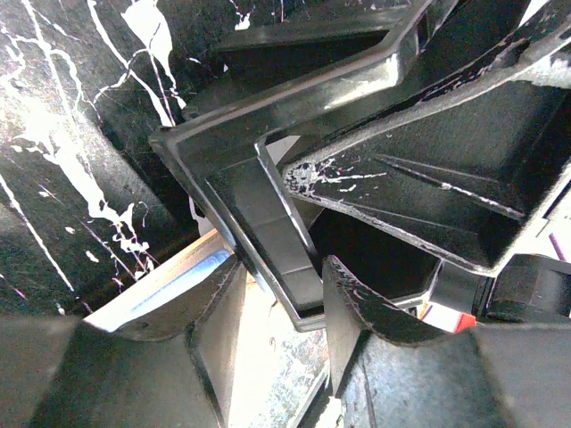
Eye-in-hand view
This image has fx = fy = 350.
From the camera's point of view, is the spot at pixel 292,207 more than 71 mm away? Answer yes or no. yes
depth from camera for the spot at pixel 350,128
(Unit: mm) 112 mm
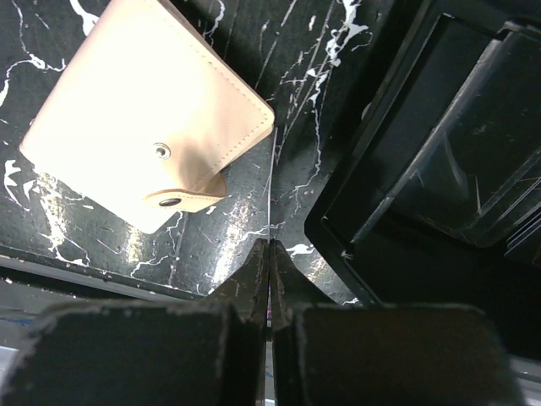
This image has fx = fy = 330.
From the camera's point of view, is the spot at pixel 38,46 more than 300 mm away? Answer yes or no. no
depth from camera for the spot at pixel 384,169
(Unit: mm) 127 mm
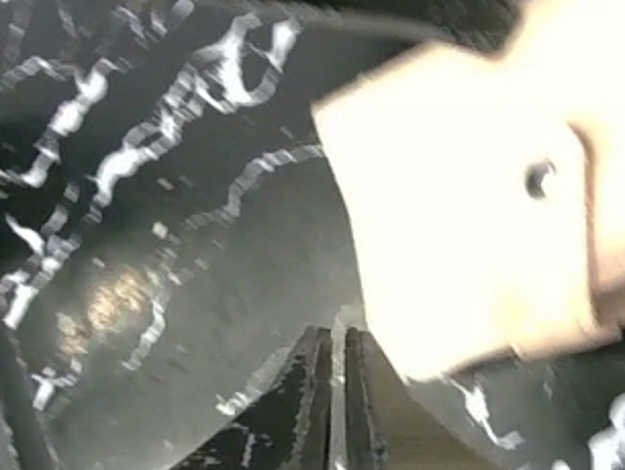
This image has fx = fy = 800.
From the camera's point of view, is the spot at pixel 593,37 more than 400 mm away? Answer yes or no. no
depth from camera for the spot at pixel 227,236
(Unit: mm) 246 mm
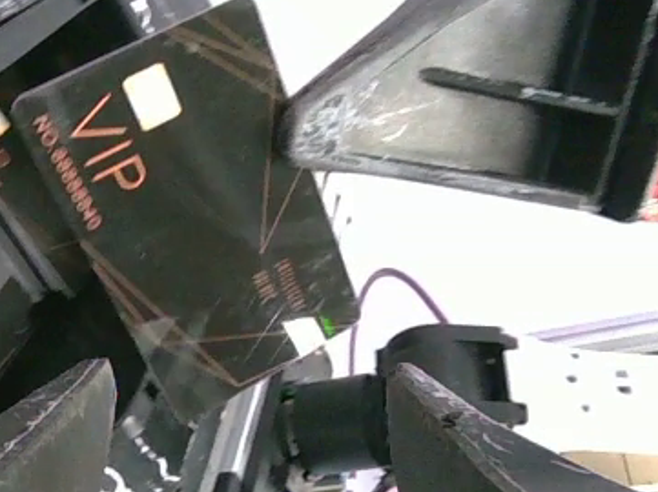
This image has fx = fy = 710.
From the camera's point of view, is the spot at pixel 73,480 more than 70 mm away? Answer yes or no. yes
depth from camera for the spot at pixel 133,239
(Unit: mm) 151 mm
